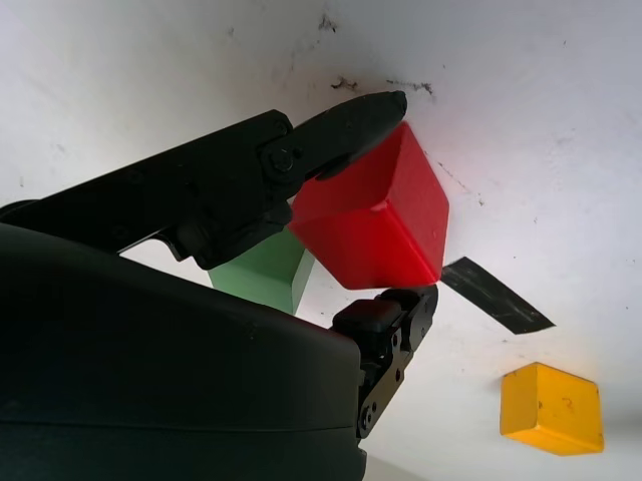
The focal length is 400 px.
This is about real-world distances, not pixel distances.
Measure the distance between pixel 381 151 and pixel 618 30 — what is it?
0.255ft

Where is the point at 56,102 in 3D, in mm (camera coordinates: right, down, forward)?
(-151, -77, 216)

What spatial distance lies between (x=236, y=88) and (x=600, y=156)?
147mm

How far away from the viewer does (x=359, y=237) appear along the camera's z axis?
147 millimetres

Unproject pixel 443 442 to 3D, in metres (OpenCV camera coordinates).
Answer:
(0.166, 0.291, 0.568)

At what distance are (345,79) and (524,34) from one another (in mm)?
62

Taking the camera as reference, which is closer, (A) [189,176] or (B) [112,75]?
(A) [189,176]

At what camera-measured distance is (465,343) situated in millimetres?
298

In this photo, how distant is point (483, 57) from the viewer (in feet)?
0.422

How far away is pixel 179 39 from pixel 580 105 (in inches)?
6.05

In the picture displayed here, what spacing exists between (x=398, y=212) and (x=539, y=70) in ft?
0.210

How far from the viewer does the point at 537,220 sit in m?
0.178

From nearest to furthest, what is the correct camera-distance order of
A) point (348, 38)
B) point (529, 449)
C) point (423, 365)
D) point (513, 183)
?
point (348, 38), point (513, 183), point (423, 365), point (529, 449)

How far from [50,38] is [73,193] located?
0.166 metres

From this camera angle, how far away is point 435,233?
0.160m

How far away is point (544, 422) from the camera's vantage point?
26.1cm

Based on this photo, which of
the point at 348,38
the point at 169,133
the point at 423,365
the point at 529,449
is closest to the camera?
the point at 348,38

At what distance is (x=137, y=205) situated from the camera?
7.3cm

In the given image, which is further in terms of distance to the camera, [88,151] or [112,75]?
[88,151]

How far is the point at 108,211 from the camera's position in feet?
0.232

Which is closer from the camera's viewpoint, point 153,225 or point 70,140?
point 153,225

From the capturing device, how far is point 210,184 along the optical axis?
81 millimetres

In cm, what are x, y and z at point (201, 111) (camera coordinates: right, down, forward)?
(-6.2, -6.3, 19.0)
